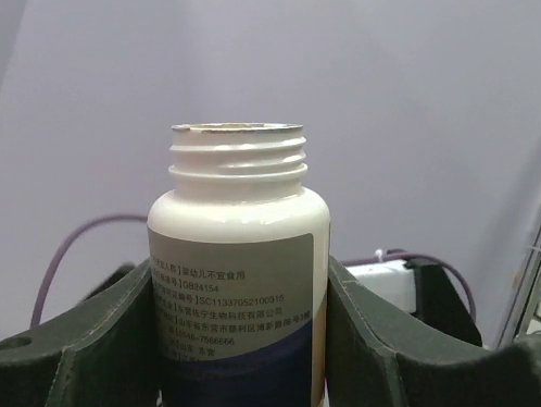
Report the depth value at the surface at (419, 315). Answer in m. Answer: ~0.431 m
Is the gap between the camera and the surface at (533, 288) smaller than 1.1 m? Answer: yes
